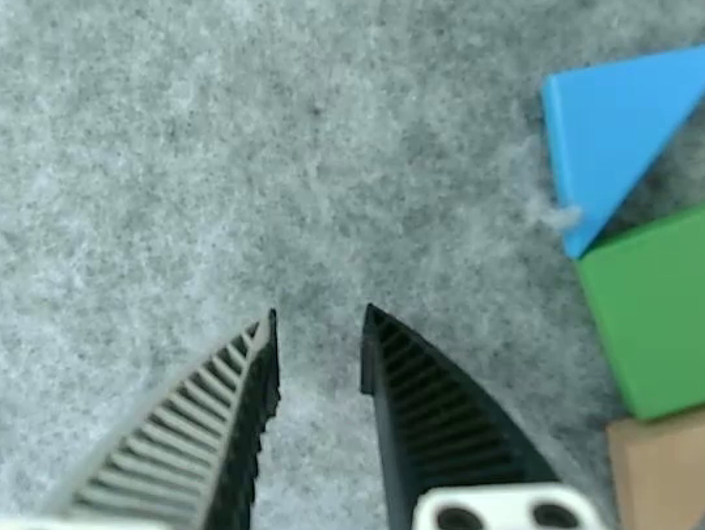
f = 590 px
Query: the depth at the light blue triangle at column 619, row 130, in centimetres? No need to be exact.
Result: 11 cm
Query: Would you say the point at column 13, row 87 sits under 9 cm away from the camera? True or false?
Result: false
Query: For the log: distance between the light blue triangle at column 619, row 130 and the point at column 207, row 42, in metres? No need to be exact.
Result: 0.08 m
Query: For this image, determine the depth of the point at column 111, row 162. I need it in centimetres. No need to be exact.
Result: 12 cm
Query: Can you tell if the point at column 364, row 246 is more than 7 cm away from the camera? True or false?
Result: true
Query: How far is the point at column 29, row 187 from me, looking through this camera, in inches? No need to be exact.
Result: 5 in
